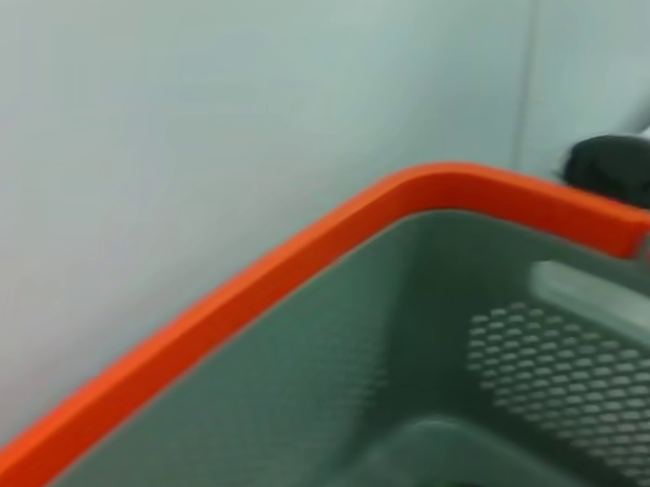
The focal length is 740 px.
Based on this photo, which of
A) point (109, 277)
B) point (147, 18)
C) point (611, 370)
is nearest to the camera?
point (147, 18)

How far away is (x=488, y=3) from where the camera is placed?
441 millimetres

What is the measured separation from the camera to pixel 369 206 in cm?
36.0

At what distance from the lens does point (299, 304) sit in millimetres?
356

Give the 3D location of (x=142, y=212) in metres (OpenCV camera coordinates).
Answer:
(-0.080, -0.013, 0.326)

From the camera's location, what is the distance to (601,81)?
1.983ft

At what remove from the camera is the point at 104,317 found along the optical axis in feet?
1.108

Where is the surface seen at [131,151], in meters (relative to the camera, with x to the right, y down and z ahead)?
(-0.080, -0.038, 0.307)

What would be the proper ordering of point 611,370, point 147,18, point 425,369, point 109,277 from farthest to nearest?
point 425,369 > point 611,370 > point 109,277 > point 147,18

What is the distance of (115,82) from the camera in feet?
0.944

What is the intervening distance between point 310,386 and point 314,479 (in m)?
0.081

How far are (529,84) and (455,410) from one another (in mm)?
230

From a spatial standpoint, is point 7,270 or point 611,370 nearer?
point 7,270

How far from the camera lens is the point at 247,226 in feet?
1.238

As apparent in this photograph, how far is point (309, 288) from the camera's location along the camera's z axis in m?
0.355

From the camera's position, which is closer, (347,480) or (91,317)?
(91,317)

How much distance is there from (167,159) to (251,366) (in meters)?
0.104

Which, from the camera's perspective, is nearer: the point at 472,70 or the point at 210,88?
the point at 210,88

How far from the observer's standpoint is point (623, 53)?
0.613 m

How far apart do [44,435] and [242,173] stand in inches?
5.78

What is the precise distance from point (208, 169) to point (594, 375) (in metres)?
0.226

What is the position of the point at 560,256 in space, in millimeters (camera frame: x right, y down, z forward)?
(114, 7, 363)

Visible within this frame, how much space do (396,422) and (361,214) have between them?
6.97 inches
